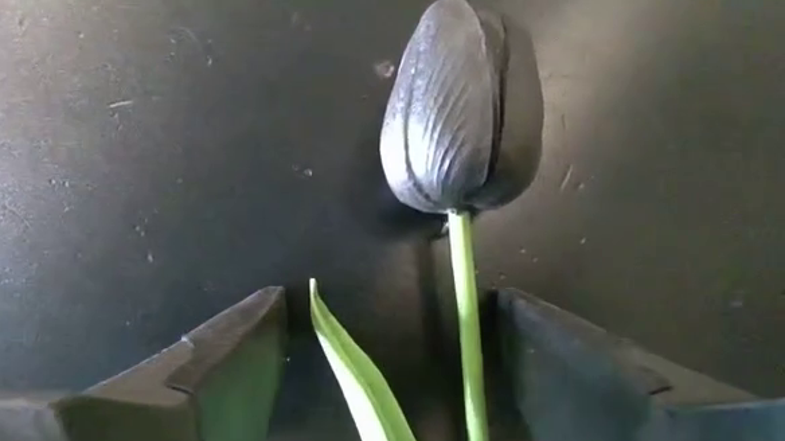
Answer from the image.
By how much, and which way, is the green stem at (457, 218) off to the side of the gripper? 7 millimetres right
